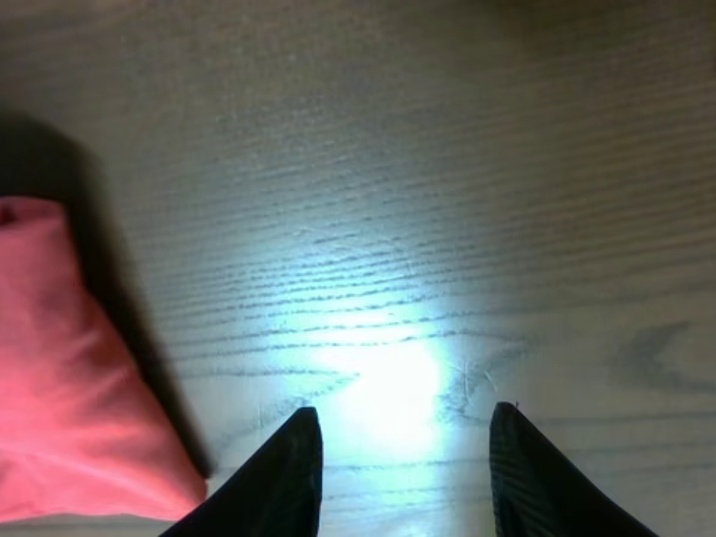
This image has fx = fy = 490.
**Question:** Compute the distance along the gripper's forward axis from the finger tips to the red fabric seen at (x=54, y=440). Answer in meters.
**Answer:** 0.093m from the fingertips.

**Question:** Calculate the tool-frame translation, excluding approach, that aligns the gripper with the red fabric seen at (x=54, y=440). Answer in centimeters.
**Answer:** Move 15.9cm left and 9.2cm down.

